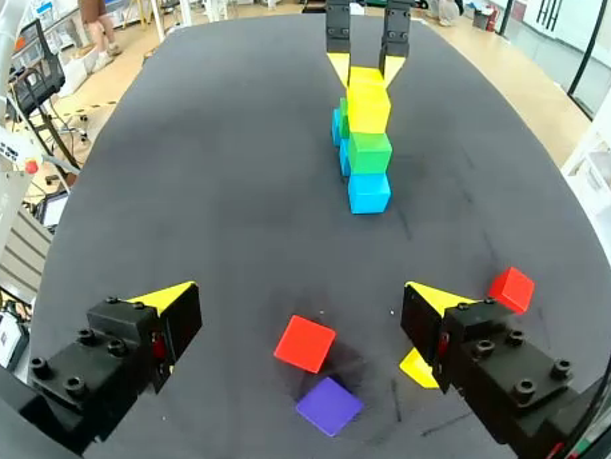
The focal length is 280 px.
In this image, the depth of the spot at pixel 488,226 is roughly 0.245 meters.
The distance from the camera to the spot at pixel 474,16 is 2.691 meters.
Relative to the spot at pixel 360,90, the spot at pixel 448,87 is further back by 0.168 meters.
Between the spot at pixel 327,358 and the spot at pixel 314,106, the one lying at greater depth is the spot at pixel 314,106.
Looking through the camera, the spot at pixel 507,28 is about 2.642 meters away.
The spot at pixel 507,28 lies at a distance from the spot at pixel 474,16 of about 0.637 meters.
